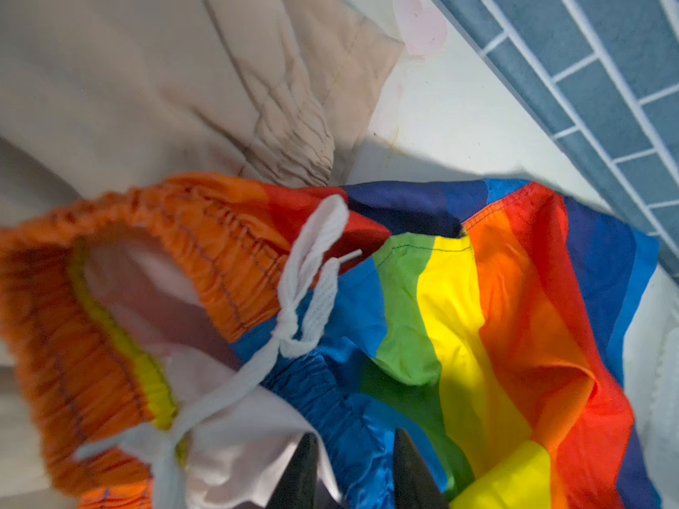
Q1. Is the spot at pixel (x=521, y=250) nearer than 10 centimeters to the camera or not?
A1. no

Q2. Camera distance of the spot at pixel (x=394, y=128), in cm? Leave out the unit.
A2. 20.8

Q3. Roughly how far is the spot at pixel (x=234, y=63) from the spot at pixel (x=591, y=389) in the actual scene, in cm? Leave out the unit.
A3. 28.7

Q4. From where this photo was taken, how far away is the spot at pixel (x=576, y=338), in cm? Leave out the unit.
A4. 19.4

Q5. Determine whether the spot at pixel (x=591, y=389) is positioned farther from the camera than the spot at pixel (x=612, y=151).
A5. no

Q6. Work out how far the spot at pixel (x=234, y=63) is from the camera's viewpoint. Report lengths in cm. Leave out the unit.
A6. 14.3

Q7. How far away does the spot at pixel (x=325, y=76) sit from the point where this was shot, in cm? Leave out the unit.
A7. 18.0

